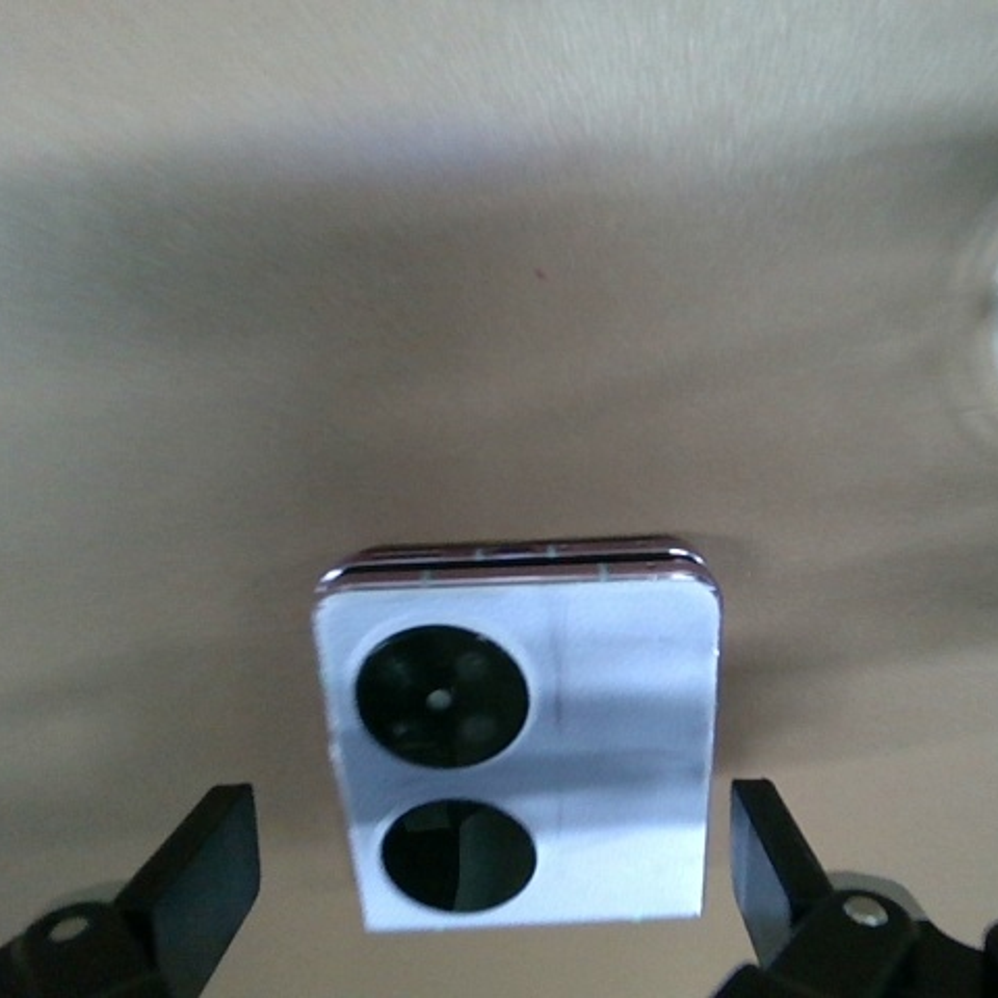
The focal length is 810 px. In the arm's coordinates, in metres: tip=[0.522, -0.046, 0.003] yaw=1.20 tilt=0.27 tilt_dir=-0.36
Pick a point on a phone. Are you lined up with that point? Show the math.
Phone: pixel (518, 734)
Spot straight below the gripper: (494, 795)
Offset right in the image ~ 0.005 m
Offset up in the image ~ 0.019 m
Image right, in the arm's axes = (cos(yaw), sin(yaw)) = (cos(1.20), sin(1.20)) = (0.362, 0.932)
Image up, in the arm's axes = (-sin(yaw), cos(yaw)) = (-0.932, 0.362)
Move = offset right * image right + offset up * image up = 0.005 * (0.362, 0.932) + 0.019 * (-0.932, 0.362) = (-0.016, 0.012) m
Target = tip + move = (0.522, -0.046) + (-0.016, 0.012) = (0.506, -0.034) m
Distance to move = sqrt((-0.016)**2 + 0.012**2) = 0.02000 m
Lined up (within 0.02 m)? 0.02000 >= 0.02, so no
